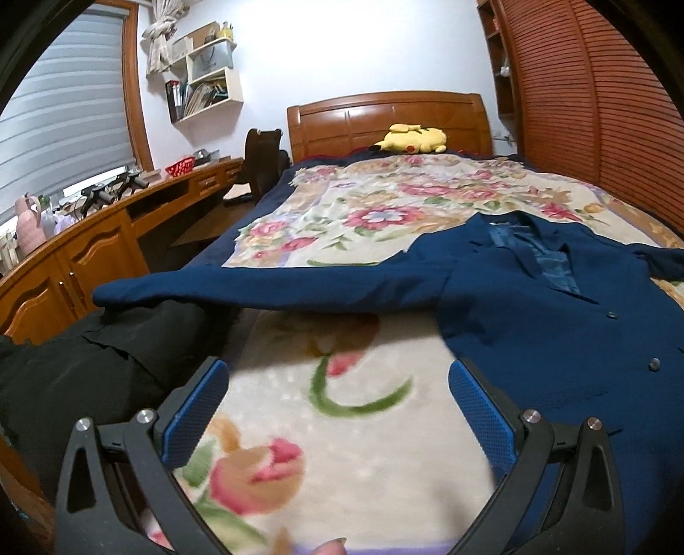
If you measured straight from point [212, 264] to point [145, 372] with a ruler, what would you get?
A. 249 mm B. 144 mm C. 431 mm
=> C. 431 mm
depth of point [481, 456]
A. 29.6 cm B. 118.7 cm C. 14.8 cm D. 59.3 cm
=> C. 14.8 cm
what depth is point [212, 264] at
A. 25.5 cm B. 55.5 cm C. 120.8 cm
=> B. 55.5 cm
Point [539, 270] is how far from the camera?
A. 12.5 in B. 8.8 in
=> A. 12.5 in
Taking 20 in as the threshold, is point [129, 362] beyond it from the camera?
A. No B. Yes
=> A. No
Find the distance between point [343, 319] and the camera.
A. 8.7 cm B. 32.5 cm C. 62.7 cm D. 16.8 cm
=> B. 32.5 cm
